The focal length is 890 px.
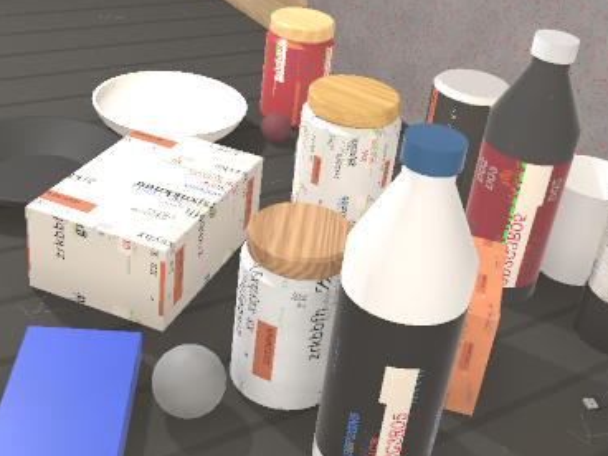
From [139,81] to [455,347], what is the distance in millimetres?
525

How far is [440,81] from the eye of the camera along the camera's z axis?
0.704m

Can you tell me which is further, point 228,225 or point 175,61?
point 175,61

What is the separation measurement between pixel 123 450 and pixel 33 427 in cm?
4.9

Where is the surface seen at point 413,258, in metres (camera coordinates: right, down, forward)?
(0.051, 0.014, 0.414)

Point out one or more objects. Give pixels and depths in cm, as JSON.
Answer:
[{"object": "jar", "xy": [294, 60], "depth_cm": 84.1}, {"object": "plate", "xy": [22, 156], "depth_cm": 76.6}, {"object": "box", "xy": [478, 327], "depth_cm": 52.4}]

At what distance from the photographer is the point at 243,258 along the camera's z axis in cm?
51.2

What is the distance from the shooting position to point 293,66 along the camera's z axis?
2.770 ft

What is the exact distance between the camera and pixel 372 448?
470 mm

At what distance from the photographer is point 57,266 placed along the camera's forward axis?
0.603 meters

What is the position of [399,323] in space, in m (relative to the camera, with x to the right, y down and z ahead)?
(0.046, 0.045, 0.426)

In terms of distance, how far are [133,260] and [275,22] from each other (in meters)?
0.350

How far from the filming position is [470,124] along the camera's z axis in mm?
693

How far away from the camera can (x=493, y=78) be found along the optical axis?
0.723 metres

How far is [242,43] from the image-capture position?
3.488ft

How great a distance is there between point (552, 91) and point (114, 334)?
1.068ft

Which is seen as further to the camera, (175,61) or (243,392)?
(175,61)
